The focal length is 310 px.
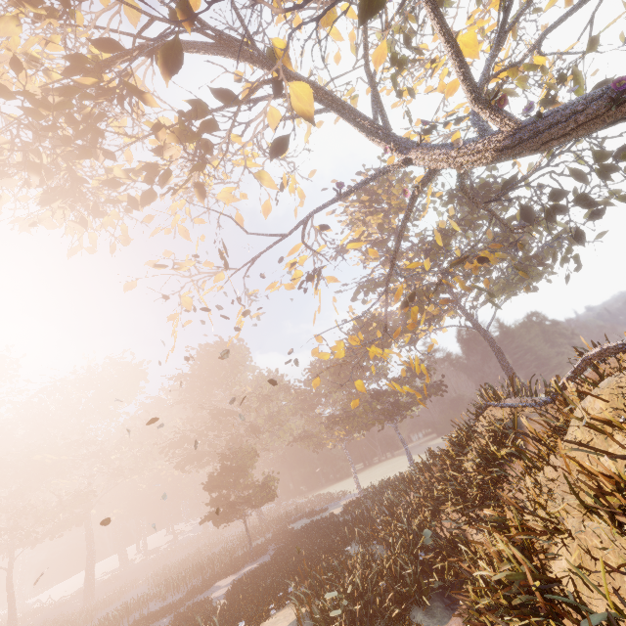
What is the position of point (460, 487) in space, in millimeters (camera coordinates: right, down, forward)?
(5949, 7055, 12648)

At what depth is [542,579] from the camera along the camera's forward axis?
17.5 feet

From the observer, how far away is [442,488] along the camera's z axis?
556 inches

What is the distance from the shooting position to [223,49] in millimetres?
11703

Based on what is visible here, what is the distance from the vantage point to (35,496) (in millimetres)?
45844

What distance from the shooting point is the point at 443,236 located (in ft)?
102

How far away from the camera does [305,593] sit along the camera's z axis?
1398cm

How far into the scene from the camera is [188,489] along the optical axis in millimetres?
77125

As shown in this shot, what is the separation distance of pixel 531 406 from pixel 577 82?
479 inches

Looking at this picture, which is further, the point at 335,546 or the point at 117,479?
the point at 117,479

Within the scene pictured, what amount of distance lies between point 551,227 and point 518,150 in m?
11.7

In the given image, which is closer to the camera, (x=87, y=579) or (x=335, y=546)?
(x=335, y=546)

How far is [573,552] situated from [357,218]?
3476 cm

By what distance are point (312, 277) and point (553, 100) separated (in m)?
14.2

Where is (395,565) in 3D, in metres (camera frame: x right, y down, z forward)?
(3.18, 9.73, 12.05)

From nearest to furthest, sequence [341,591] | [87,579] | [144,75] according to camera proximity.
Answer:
[144,75], [341,591], [87,579]

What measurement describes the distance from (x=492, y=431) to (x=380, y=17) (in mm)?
17390

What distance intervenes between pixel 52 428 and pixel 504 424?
61.6m

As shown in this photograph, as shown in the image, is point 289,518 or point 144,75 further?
point 289,518

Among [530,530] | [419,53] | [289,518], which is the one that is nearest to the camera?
[530,530]

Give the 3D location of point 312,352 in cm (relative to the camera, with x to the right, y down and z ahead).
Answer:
(-2, 200, 1577)

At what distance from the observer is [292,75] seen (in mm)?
12367

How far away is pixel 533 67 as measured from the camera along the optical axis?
43.1 ft
